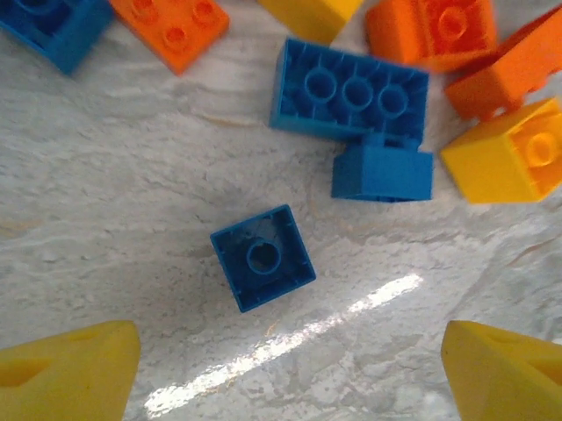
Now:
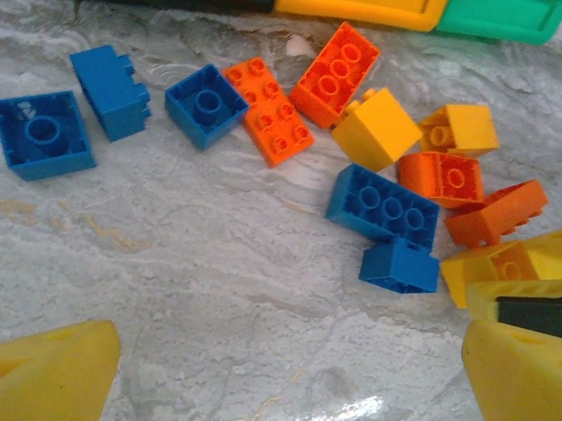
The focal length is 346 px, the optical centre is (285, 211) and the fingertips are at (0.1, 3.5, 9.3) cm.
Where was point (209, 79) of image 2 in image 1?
out of view
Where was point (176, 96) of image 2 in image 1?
out of view
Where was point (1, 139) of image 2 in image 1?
out of view
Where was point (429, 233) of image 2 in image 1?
[418, 117]
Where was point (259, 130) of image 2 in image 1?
[141, 22]
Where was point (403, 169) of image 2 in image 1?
[373, 29]
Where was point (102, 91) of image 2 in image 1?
out of view
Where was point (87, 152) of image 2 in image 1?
out of view
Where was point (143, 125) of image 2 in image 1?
out of view
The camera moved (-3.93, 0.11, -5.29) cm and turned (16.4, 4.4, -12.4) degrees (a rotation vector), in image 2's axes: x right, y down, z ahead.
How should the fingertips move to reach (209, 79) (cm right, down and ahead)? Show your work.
Same point in image 1: out of view, so can't triangulate
Depth ≈ 18.5 cm
Right of the camera = (x - centre x) × depth / focal length = (209 - 285) × 18.5 / 346 = -4.1 cm
Down from the camera = (y - centre y) × depth / focal length = (79 - 211) × 18.5 / 346 = -7.1 cm
From the fingertips = (right, down, depth) - fingertips = (-4.1, -7.1, 18.5) - (0.1, 3.5, 9.3) = (-4.2, -10.6, 9.2) cm
If I closed now, would that point be between the fingertips? no
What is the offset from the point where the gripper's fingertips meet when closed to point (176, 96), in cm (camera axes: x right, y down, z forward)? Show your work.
Same point in image 1: out of view, so can't triangulate
Depth ≈ 17.8 cm
Right of the camera = (x - centre x) × depth / focal length = (176 - 285) × 17.8 / 346 = -5.6 cm
Down from the camera = (y - centre y) × depth / focal length = (96 - 211) × 17.8 / 346 = -5.9 cm
From the fingertips = (right, down, depth) - fingertips = (-5.6, -5.9, 17.8) - (0.1, 3.5, 9.3) = (-5.7, -9.4, 8.5) cm
If I closed now, would that point be between the fingertips? no
